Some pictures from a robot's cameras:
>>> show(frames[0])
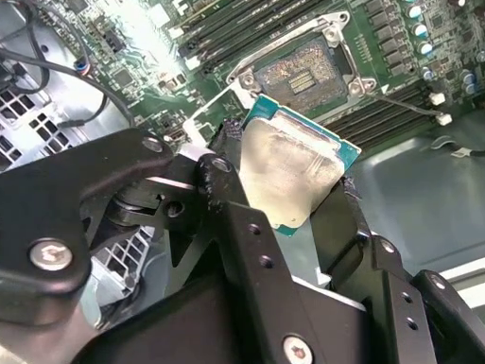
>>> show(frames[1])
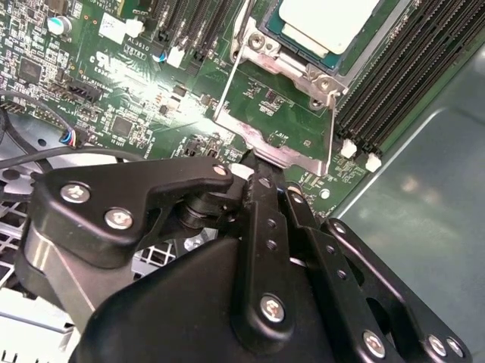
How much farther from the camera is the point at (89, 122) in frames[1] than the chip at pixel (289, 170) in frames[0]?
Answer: 0.047 m.
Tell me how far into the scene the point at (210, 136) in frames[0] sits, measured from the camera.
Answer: 0.328 m.
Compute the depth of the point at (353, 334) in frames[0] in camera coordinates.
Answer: 0.080 m.
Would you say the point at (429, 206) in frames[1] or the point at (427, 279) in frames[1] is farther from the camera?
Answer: The point at (427, 279) in frames[1].
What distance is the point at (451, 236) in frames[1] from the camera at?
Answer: 0.233 m.
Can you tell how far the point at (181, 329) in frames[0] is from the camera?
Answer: 0.063 m.
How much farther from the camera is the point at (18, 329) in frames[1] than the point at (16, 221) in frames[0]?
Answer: 0.106 m.
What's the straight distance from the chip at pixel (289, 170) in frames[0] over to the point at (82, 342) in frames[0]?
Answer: 0.100 m.
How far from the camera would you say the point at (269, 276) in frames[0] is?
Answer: 0.074 m.
